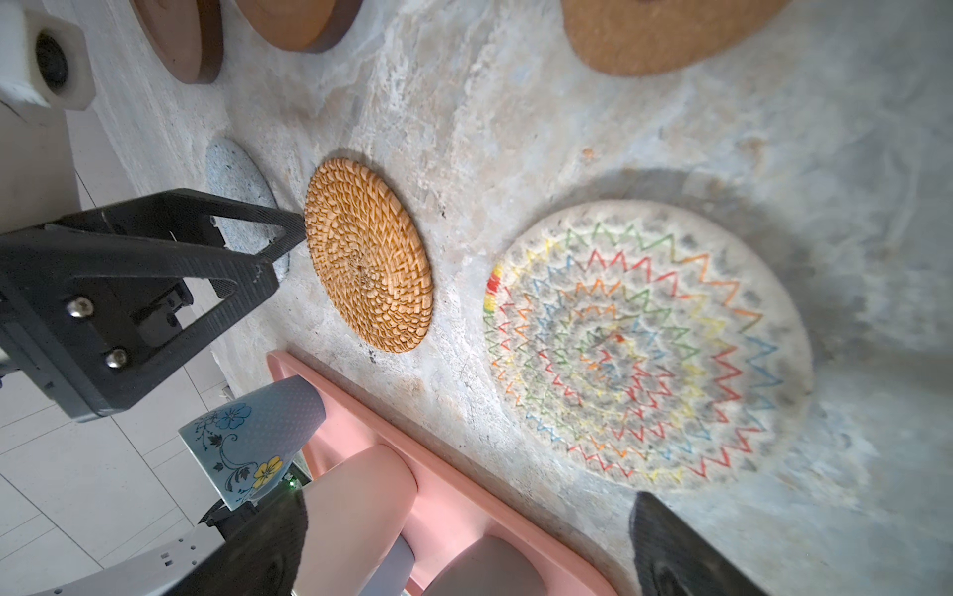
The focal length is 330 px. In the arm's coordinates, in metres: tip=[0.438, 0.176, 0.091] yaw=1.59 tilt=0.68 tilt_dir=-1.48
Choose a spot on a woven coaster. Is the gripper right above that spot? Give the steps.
Woven coaster: pixel (646, 338)
Spot straight below the gripper: (556, 382)
Error right in the image ≈ 0.028 m
Error up in the image ≈ 0.031 m
Image right, in the arm's axes = (cos(yaw), sin(yaw)) = (cos(1.59), sin(1.59)) = (-0.019, 1.000)
Image up, in the arm's axes = (-sin(yaw), cos(yaw)) = (-1.000, -0.019)
Move = error right × image right + error up × image up = 0.028 × (-0.019, 1.000) + 0.031 × (-1.000, -0.019) = (-0.032, 0.027) m
Goal = tip + move = (0.438, 0.176) + (-0.032, 0.027) = (0.406, 0.203) m
Distance to move = √((-0.032)² + 0.027²) = 0.042 m
Lined up (within 0.02 m)? 0.042 ≥ 0.02, so no
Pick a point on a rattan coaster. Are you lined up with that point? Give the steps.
Rattan coaster: pixel (369, 257)
Spot straight below the gripper: (556, 382)
Error right in the image ≈ -0.115 m
Error up in the image ≈ 0.026 m
Image right, in the arm's axes = (cos(yaw), sin(yaw)) = (cos(1.59), sin(1.59)) = (-0.019, 1.000)
Image up, in the arm's axes = (-sin(yaw), cos(yaw)) = (-1.000, -0.019)
Move = error right × image right + error up × image up = -0.115 × (-0.019, 1.000) + 0.026 × (-1.000, -0.019) = (-0.024, -0.115) m
Goal = tip + move = (0.438, 0.176) + (-0.024, -0.115) = (0.414, 0.061) m
Distance to move = √((-0.024)² + (-0.115)²) = 0.117 m
Lined up (within 0.02 m)? 0.117 ≥ 0.02, so no
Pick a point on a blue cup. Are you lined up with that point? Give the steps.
Blue cup: pixel (246, 439)
Spot straight below the gripper: (556, 382)
Error right in the image ≈ -0.234 m
Error up in the image ≈ -0.135 m
Image right, in the arm's axes = (cos(yaw), sin(yaw)) = (cos(1.59), sin(1.59)) = (-0.019, 1.000)
Image up, in the arm's axes = (-sin(yaw), cos(yaw)) = (-1.000, -0.019)
Move = error right × image right + error up × image up = -0.234 × (-0.019, 1.000) + (-0.135) × (-1.000, -0.019) = (0.139, -0.231) m
Goal = tip + move = (0.438, 0.176) + (0.139, -0.231) = (0.577, -0.055) m
Distance to move = √(0.139² + (-0.231)²) = 0.270 m
Lined up (within 0.02 m)? 0.270 ≥ 0.02, so no
